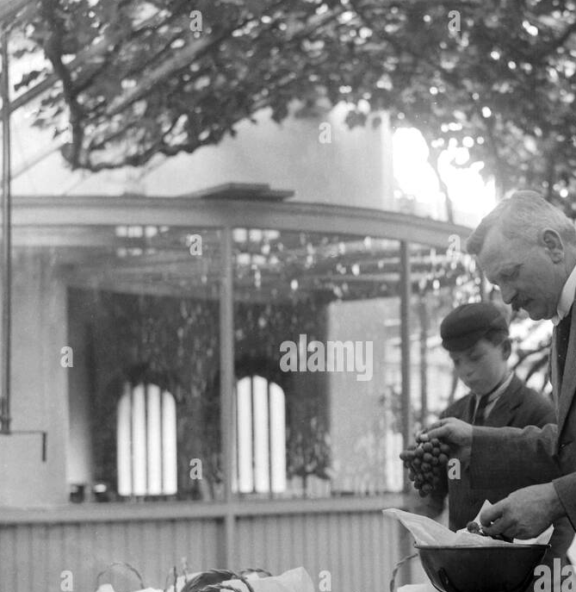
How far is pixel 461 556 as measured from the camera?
10.1ft

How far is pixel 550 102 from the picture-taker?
11.4 meters

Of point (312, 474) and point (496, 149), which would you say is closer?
point (312, 474)

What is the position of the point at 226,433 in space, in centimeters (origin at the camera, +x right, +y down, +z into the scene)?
(-43, 97, 986)

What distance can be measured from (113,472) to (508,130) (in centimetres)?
481

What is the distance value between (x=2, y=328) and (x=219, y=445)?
1.73 metres

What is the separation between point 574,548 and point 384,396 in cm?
770

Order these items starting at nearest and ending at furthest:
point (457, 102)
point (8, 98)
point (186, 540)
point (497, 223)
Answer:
point (497, 223), point (8, 98), point (186, 540), point (457, 102)

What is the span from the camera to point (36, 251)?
994 centimetres

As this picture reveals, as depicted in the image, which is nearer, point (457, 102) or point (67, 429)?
point (67, 429)

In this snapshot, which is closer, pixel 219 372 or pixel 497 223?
pixel 497 223

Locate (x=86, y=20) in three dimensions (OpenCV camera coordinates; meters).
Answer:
(-1.18, -1.61, 8.42)

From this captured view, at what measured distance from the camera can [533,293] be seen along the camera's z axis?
12.3 ft

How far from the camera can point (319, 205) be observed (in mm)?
10378

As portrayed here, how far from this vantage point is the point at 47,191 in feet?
36.7

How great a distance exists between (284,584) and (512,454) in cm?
87

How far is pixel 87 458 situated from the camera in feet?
31.9

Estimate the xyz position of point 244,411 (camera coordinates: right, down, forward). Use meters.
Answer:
(-0.31, 0.83, 10.02)

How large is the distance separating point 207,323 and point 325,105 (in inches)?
121

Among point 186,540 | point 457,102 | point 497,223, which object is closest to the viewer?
point 497,223

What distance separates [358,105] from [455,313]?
7148 millimetres

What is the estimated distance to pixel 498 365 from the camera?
4.96 metres

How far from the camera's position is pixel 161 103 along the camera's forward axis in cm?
1039
